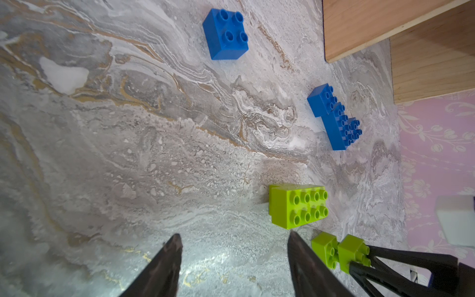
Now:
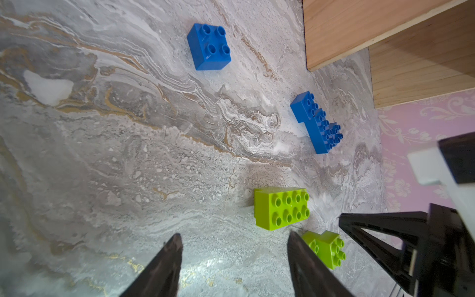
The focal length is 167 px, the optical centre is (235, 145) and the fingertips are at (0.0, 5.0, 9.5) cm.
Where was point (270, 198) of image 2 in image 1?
[288, 195]
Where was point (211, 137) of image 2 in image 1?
[227, 130]
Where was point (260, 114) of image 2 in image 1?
[276, 107]
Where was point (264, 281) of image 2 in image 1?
[277, 280]
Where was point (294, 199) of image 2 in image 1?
[313, 197]
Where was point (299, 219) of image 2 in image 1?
[318, 218]
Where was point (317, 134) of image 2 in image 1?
[335, 130]
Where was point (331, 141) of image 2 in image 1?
[350, 137]
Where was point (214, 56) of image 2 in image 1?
[231, 44]
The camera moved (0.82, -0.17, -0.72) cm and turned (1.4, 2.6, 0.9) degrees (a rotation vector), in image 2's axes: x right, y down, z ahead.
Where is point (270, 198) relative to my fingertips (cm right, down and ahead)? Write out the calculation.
In image 1: (288, 195)
Lens distortion: small
Without the rotation = (288, 195) rotated by (-1.4, -2.6, -0.9) degrees = (281, 198)
Disparity in x = 281 − 270 = 11 px
Pixels from centre = 281 − 235 = 46 px
Depth = (focal length × move right − pixels from centre × move ahead) / disparity = (167 × 0.82 − 46 × (-0.72)) / 11 = (136.94 − (-33.12)) / 11 = 170.06 / 11 = 15.5 cm
Right of the camera ≈ 3.2 cm
Down from the camera ≈ 4.6 cm
From the fingertips = (right, down, depth) − fingertips = (3.2, 4.6, 15.5) − (0.0, 5.0, 9.5) = (3.2, -0.4, 6.0) cm
Would closing now pinch that exact spot? no
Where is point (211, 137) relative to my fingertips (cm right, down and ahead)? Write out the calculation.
In image 1: (227, 130)
Lens distortion: small
Without the rotation = (227, 130) rotated by (-1.4, -2.6, -0.9) degrees = (219, 134)
Disparity in x = 219 − 211 = 8 px, too small to triangulate
Depth ≈ 16.9 cm
Right of the camera = (x − centre x) × depth / focal length = (211 − 235) × 16.9 / 167 = -2.4 cm
Down from the camera = (y − centre y) × depth / focal length = (137 − 145) × 16.9 / 167 = -0.8 cm
From the fingertips = (right, down, depth) − fingertips = (-2.4, -0.8, 16.9) − (0.0, 5.0, 9.5) = (-2.4, -5.8, 7.4) cm
Would closing now pinch that exact spot? no
